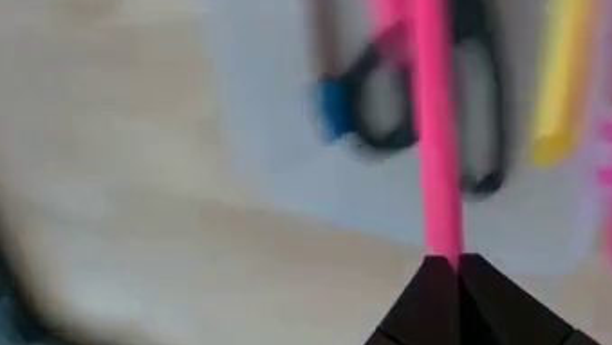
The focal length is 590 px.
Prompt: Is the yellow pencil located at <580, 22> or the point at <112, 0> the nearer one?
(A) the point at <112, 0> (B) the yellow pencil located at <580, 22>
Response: B

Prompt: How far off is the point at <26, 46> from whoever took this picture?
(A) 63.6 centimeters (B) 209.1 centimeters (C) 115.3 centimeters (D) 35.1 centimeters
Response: D

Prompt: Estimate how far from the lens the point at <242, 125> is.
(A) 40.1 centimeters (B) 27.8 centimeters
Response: B

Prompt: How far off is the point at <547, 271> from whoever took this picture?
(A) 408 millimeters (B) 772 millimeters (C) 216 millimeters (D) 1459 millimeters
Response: C

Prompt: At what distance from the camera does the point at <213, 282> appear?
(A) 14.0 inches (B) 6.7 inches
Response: A

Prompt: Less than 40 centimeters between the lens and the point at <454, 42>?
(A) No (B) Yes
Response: B

